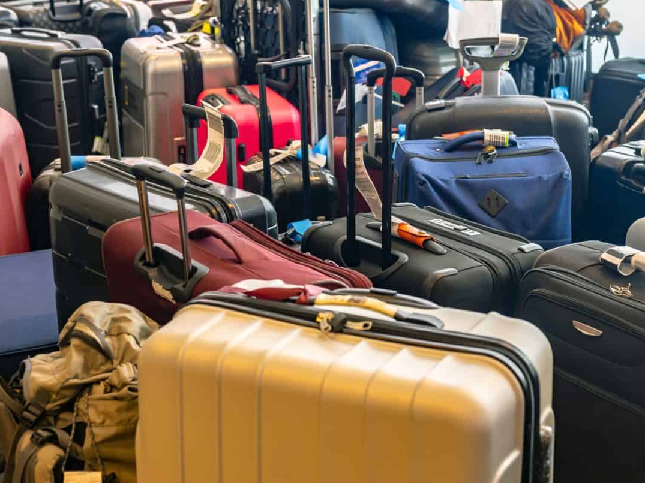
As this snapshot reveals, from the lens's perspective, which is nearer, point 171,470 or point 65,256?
point 171,470

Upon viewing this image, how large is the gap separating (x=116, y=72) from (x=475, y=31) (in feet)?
7.10

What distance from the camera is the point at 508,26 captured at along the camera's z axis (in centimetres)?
493

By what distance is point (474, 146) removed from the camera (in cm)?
259

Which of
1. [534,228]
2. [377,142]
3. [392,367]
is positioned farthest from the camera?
[377,142]

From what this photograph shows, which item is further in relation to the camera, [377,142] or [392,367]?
[377,142]

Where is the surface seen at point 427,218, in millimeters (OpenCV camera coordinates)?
(258, -57, 2317)

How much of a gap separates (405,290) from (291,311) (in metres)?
0.72

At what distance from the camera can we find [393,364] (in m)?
1.16

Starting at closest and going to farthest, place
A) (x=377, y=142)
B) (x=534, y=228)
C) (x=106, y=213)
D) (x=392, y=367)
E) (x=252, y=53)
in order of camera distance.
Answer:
(x=392, y=367)
(x=106, y=213)
(x=534, y=228)
(x=377, y=142)
(x=252, y=53)

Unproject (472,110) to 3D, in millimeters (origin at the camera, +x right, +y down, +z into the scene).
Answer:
(453, -396, 2844)

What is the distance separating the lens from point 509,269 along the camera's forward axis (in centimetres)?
204

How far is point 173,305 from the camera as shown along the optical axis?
177 cm

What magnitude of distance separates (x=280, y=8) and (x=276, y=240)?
2328 mm

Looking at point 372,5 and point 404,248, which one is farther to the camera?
point 372,5

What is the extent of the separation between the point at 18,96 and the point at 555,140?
2.35 metres

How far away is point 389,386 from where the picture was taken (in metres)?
1.14

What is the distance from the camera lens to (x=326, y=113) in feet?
10.8

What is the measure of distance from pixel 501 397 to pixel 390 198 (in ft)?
3.09

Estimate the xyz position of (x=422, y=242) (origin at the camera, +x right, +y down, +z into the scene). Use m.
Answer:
(0.22, 0.00, 2.10)

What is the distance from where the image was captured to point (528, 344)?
122 cm

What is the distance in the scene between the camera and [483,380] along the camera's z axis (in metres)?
1.12

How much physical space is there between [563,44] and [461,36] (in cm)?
96
